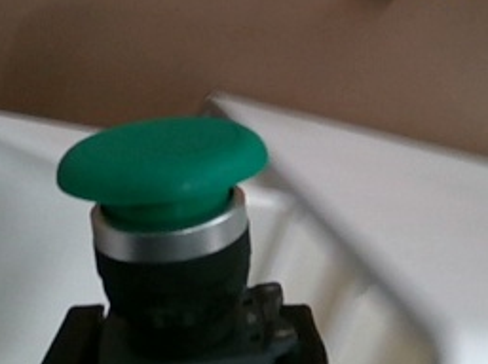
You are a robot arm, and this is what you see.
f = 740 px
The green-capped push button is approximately 3.8 centimetres in width.
